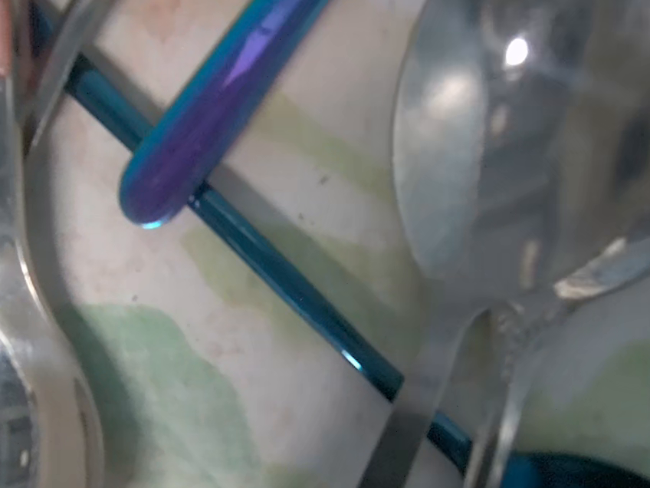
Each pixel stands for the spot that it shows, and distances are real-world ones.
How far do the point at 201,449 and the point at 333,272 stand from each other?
0.039 meters

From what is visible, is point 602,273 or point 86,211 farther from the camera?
point 86,211

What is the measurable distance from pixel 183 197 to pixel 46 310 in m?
0.030

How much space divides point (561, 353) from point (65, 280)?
3.39 inches

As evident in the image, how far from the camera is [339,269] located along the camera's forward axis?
0.086 m

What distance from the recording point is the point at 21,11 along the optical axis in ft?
0.280

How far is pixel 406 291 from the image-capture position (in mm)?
85

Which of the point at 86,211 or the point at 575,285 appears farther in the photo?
the point at 86,211

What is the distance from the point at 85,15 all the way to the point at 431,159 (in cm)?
6.1

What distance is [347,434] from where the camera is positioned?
3.40 inches

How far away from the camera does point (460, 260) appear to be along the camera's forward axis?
0.074 meters

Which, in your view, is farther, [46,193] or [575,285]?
[46,193]

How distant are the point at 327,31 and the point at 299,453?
0.065 meters

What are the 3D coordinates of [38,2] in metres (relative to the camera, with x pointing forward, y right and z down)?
(0.092, -0.049, -0.038)

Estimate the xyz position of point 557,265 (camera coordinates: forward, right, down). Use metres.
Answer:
(0.070, 0.030, 0.003)

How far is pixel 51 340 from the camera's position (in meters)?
0.081

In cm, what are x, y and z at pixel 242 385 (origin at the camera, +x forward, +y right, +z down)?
(8.9, -1.5, 2.4)

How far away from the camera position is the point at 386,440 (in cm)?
7.9

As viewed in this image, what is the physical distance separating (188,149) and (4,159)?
31mm

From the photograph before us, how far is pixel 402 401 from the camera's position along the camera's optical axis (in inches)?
3.12

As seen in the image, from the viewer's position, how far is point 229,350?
0.292ft
